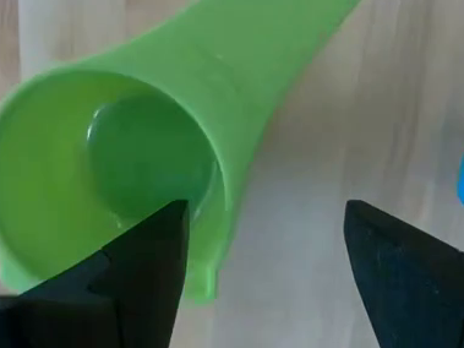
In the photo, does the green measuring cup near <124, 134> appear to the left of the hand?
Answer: yes
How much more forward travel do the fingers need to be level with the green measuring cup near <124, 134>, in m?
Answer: 0.055 m
